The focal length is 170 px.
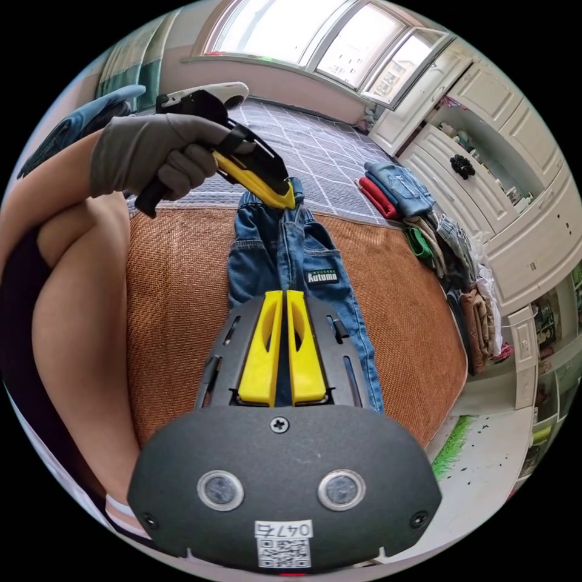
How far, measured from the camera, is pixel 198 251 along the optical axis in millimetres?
254

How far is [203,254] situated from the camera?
0.839 feet

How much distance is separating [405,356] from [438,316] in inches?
10.97

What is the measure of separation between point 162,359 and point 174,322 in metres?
0.054

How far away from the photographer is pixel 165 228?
0.237 meters

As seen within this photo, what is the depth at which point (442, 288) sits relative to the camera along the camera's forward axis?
21.48 inches

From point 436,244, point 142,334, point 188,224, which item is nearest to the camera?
point 142,334

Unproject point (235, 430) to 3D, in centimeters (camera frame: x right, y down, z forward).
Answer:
(-1.8, 4.3, 4.2)

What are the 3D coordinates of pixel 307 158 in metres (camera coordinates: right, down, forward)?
(0.060, -0.570, 0.571)

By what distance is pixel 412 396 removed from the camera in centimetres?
29.8

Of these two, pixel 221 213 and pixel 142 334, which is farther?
pixel 221 213

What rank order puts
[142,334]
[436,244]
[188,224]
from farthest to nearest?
1. [436,244]
2. [188,224]
3. [142,334]

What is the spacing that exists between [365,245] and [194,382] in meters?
0.490

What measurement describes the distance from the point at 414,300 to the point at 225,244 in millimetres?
522

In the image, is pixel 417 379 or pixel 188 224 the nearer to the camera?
pixel 188 224

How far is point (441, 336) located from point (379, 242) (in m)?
0.379

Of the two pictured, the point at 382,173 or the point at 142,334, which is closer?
the point at 142,334

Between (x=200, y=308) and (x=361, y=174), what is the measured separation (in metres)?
0.909

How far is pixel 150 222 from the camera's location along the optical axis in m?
0.224

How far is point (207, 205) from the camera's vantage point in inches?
11.49

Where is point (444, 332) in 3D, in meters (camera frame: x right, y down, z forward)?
(0.532, 0.128, 0.447)

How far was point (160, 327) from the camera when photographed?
7.45 inches

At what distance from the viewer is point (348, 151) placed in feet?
2.716
